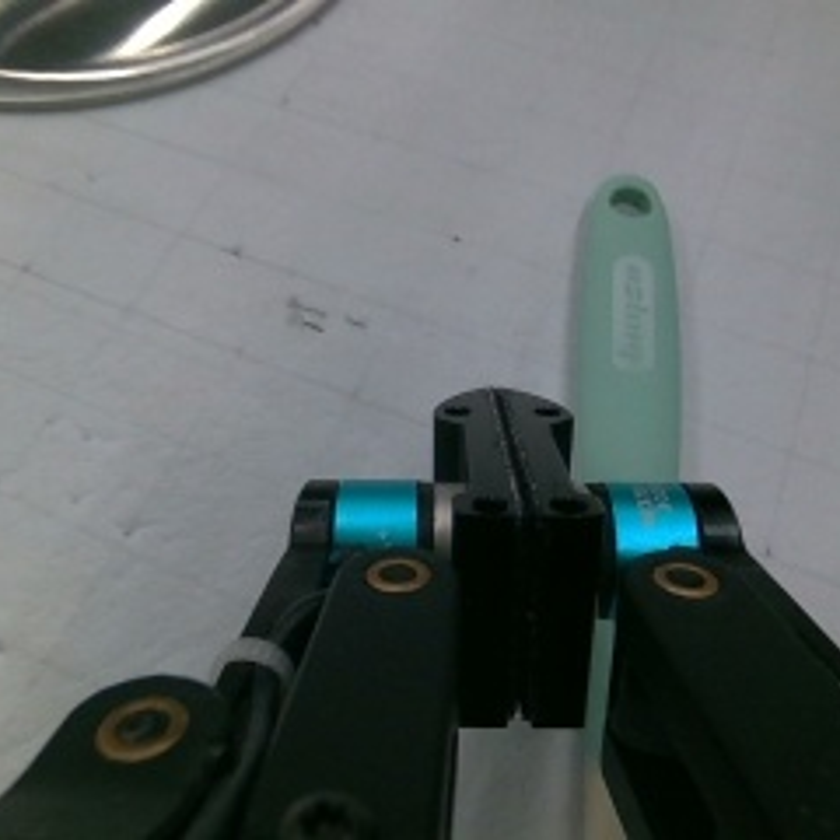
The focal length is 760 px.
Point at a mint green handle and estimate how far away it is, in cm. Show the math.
Location: (628, 355)
Endpoints: (575, 329), (677, 329)
Apparent size = 677 − 575 = 102 px
Real size ≈ 1.8 cm
Distance from the camera = focal length × real size / apparent size = 760 × 1.8 / 102 = 13.4 cm
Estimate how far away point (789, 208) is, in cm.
15.3
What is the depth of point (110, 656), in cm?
11.3
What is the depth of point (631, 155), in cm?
15.9
